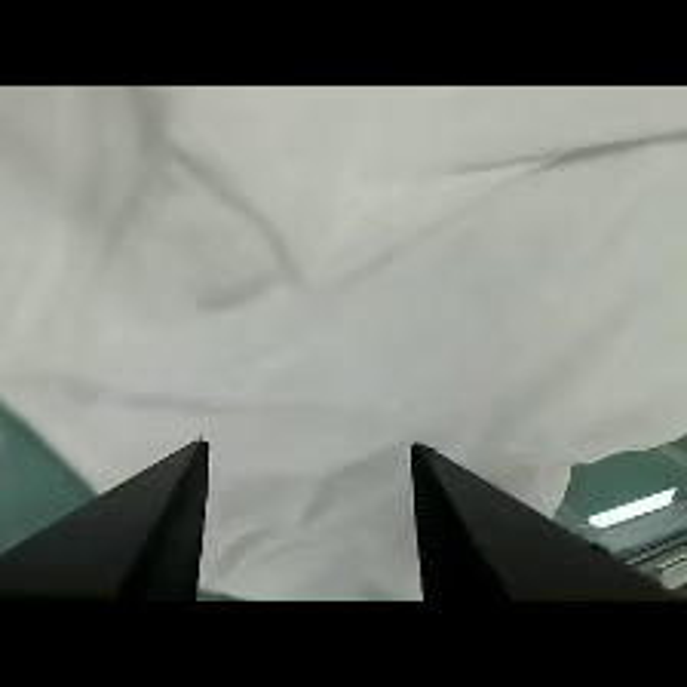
In this photo, of the surface at (256,476) and the surface at (547,427), the more distant one is the surface at (547,427).
In the depth comparison of the surface at (271,568) and the surface at (194,151), the closer one is the surface at (194,151).
Seen from the camera, of the surface at (148,452) and the surface at (90,216) the further one is the surface at (148,452).
In this image, the depth of the surface at (602,314) is roughly 332 mm.
The segment joining the surface at (256,476) and the surface at (271,568) has a length of 71 mm.
